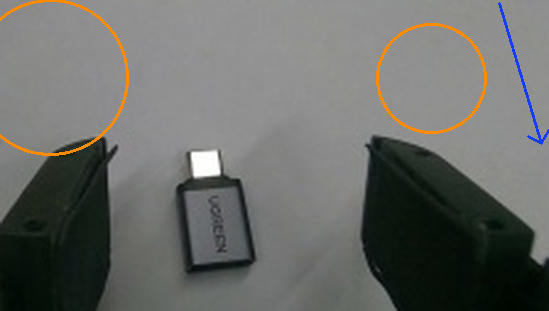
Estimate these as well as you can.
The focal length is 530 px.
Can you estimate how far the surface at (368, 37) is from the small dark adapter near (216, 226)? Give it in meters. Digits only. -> 0.074
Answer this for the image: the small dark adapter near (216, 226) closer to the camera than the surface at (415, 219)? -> no
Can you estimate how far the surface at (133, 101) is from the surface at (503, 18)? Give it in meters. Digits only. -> 0.114
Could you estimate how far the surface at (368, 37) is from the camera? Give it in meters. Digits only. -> 0.154
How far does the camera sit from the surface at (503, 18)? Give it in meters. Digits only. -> 0.171
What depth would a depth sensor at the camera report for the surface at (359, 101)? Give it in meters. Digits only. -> 0.143
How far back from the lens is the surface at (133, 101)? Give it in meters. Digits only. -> 0.125
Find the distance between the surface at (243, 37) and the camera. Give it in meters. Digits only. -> 0.142
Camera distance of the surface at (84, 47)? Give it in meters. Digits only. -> 0.128
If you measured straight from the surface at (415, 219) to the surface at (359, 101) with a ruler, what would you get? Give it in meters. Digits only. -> 0.063
